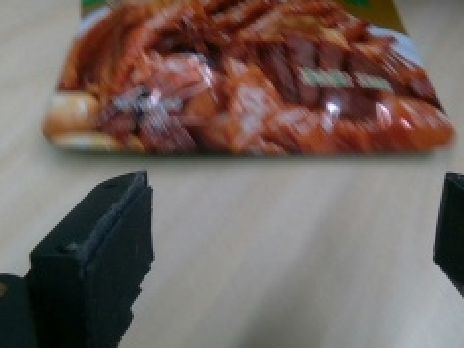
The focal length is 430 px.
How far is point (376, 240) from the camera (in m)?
0.156
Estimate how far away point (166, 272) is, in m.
0.141
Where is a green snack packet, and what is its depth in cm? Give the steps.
Pixel: (240, 56)
Opposite edges: (73, 46), (411, 46)
Size in pixels = 411 - 73 = 338 px
Physical size ≈ 15.3 cm
Depth = focal length * physical size / size in pixels = 430 * 15.3 / 338 = 19.5 cm
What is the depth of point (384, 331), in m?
0.139
